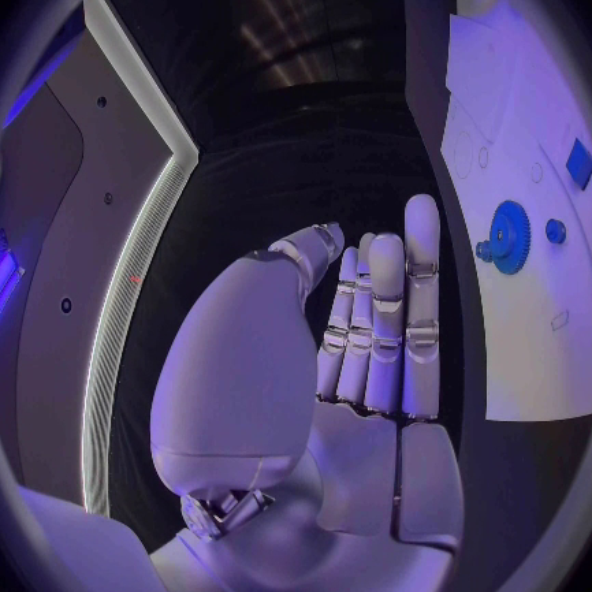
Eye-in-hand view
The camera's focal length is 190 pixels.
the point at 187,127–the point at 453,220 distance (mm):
2157
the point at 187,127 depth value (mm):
1377
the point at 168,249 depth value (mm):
1159
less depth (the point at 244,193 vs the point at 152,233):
point at 244,193
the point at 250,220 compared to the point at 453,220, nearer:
point at 453,220
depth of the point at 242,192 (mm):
1031
